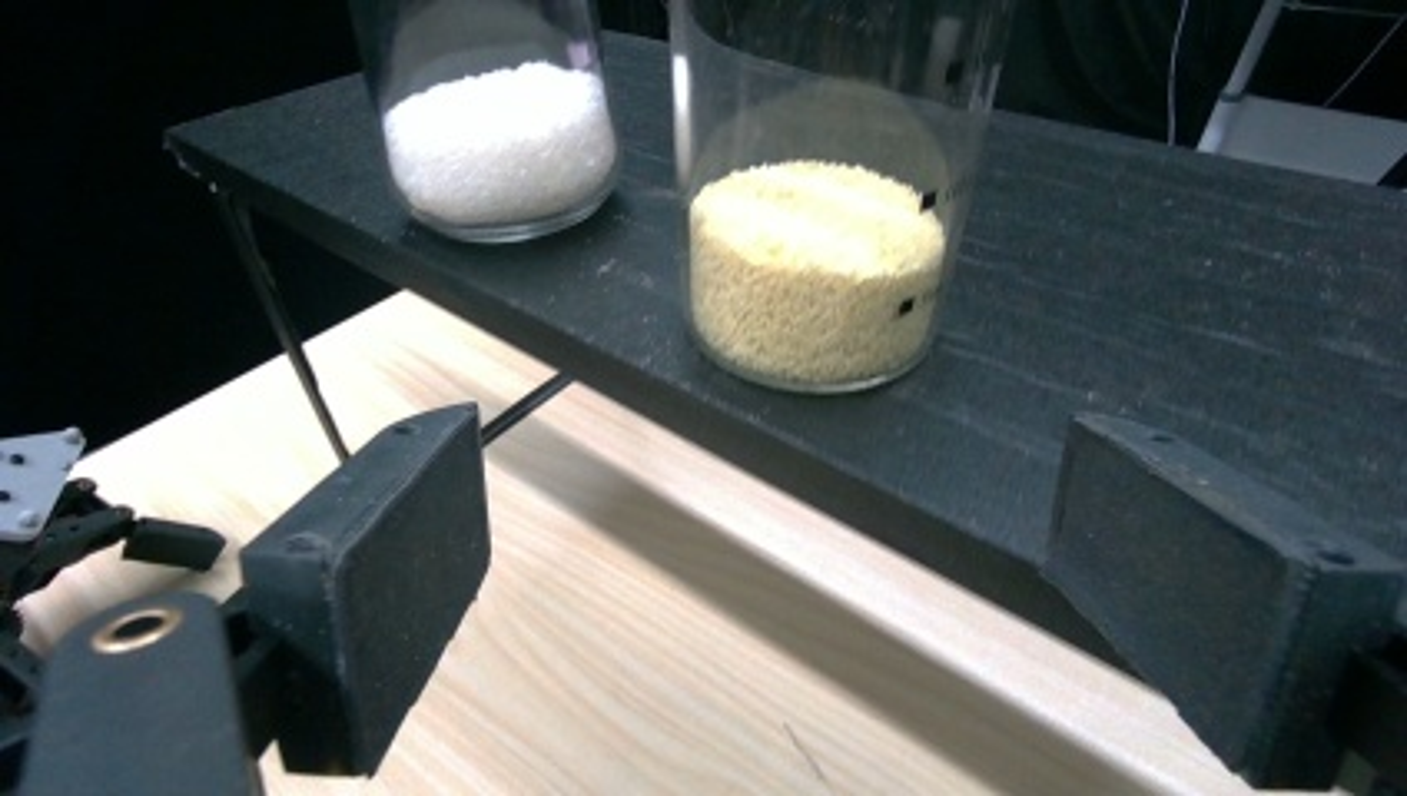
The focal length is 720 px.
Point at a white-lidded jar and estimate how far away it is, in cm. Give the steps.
Position in the image: (486, 84)
Endpoints: (383, 129), (606, 93)
Apparent span = √((606 - 383)² + (129 - 93)²) = 226 px
Real span ≈ 5.8 cm
Depth = focal length × real span / apparent span = 720 × 5.8 / 226 = 18.5 cm
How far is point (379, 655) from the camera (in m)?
0.069
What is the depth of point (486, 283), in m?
0.187
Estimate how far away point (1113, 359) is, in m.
0.155
